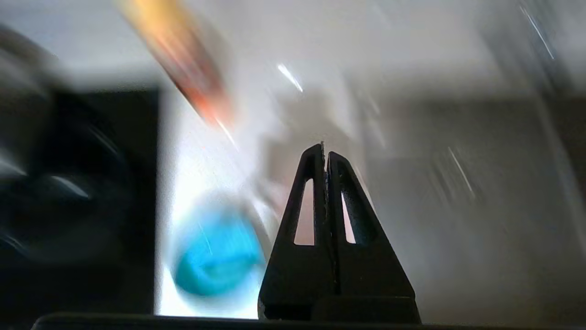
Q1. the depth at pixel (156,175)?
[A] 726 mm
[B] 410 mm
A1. [B]

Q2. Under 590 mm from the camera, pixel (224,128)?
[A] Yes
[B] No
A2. [A]

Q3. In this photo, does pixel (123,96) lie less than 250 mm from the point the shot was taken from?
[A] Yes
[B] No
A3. [B]

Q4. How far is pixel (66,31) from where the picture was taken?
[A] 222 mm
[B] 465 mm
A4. [B]

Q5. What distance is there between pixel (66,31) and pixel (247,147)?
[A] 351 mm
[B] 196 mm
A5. [A]

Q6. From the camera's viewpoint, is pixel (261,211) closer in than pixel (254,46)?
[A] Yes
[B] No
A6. [A]

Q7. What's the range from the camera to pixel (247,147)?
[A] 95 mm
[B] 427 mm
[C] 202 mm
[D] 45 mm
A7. [B]

